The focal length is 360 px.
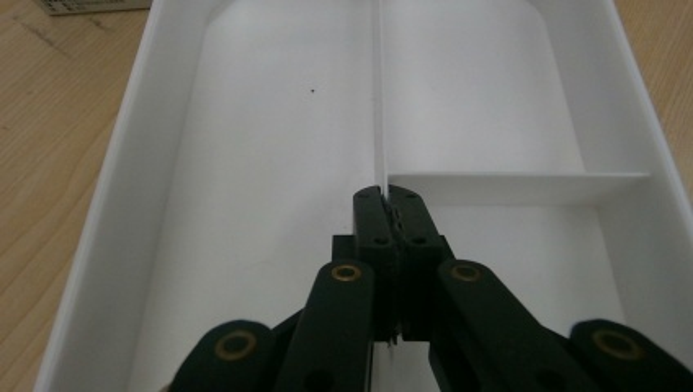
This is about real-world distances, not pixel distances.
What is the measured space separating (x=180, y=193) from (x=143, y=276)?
1.45 inches

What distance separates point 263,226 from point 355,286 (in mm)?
77

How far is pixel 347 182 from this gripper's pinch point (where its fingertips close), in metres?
0.04

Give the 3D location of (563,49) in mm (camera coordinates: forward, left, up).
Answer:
(164, -101, 69)

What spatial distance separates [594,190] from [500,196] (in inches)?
1.18

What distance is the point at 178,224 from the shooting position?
0.14 meters

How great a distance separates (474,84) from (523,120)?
2.8cm

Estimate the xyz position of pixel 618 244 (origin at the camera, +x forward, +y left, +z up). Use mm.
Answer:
(123, -95, -17)

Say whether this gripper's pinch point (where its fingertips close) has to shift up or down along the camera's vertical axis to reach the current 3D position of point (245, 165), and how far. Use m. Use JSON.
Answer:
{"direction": "up", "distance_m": 0.020}

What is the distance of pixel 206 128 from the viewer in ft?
0.52

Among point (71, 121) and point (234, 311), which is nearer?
point (234, 311)

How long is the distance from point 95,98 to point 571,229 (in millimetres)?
210

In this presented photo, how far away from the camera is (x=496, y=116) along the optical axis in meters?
0.16

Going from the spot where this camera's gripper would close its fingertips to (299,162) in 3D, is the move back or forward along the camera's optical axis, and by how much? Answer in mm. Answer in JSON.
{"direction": "forward", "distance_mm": 36}

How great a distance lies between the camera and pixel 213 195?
5.64 inches

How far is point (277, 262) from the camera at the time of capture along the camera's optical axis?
0.422 ft

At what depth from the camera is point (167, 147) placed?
0.477 feet

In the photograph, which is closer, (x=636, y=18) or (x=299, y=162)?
(x=299, y=162)

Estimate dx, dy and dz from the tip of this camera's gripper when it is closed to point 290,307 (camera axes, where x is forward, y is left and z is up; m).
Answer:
(0.007, 0.029, -0.030)

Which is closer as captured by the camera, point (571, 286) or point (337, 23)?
point (571, 286)

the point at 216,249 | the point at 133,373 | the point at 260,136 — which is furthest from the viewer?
the point at 260,136

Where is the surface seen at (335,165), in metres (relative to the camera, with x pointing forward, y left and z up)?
(0.149, 0.005, 0.013)

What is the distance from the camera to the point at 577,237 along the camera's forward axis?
0.434 ft

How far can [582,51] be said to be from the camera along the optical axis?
0.15 meters

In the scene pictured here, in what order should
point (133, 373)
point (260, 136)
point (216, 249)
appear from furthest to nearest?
point (260, 136) > point (216, 249) > point (133, 373)

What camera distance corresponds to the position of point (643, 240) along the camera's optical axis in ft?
0.36

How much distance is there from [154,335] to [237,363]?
0.08m
